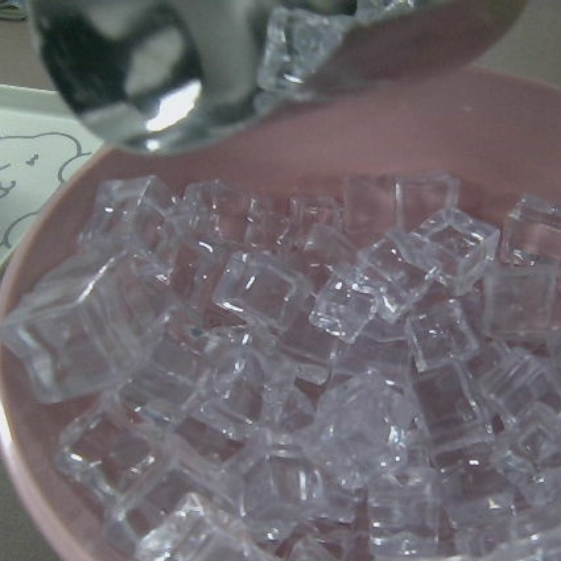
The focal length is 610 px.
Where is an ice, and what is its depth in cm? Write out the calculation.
Position in the image: (540, 234)
Edges: (532, 265), (549, 202)
Span in pixels = sqrt((549 - 532)^2 + (265 - 202)^2) = 65 px
Physical span ≈ 2.4 cm
Distance = focal length * physical span / span in pixels = 610 * 2.4 / 65 = 22.5 cm
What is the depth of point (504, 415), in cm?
18.8
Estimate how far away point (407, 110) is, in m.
0.236
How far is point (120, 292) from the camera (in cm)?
16.2
